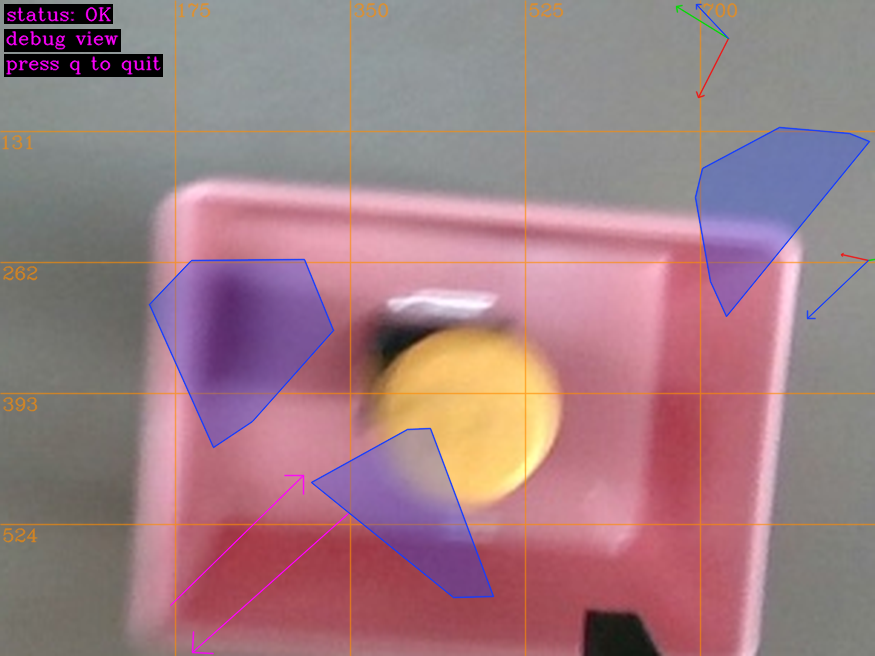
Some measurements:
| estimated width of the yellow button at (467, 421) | 4 cm |
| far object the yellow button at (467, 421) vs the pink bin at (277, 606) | the pink bin |
